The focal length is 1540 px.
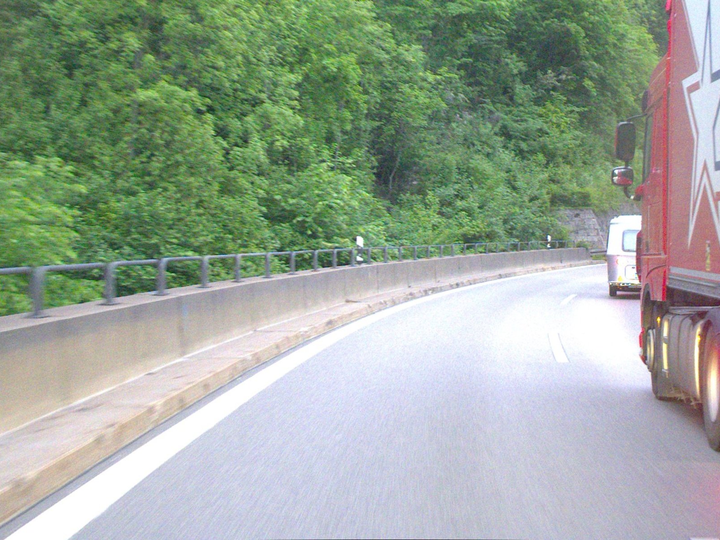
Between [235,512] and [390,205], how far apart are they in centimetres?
6079

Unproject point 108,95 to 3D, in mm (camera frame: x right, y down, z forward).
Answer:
(-8618, -5962, 53010)

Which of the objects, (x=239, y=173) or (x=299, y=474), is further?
(x=239, y=173)

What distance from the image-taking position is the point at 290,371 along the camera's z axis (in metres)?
17.6

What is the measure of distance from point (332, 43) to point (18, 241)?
3561 centimetres

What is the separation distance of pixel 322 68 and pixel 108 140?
1785 cm

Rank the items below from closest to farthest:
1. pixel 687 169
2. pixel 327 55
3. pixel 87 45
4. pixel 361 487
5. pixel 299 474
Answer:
1. pixel 361 487
2. pixel 299 474
3. pixel 687 169
4. pixel 87 45
5. pixel 327 55

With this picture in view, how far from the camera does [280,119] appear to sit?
5952 cm

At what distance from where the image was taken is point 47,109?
54.1 metres

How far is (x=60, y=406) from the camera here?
11.7 m

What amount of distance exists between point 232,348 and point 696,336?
700 cm

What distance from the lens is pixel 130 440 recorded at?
35.8ft

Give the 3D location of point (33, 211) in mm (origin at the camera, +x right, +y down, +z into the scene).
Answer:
(-7109, -1259, 33659)

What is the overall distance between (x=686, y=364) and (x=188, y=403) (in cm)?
434

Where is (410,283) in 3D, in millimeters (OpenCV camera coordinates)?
(1318, 343, 39991)

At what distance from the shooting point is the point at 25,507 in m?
8.14

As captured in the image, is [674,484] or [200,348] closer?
[674,484]

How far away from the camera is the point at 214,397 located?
14.4m

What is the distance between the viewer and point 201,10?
201 ft

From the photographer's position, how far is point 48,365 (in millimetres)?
11376

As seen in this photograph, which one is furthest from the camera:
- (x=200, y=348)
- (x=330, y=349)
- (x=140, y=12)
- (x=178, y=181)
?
(x=140, y=12)

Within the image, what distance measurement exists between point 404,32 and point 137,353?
218ft

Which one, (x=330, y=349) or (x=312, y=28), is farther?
(x=312, y=28)
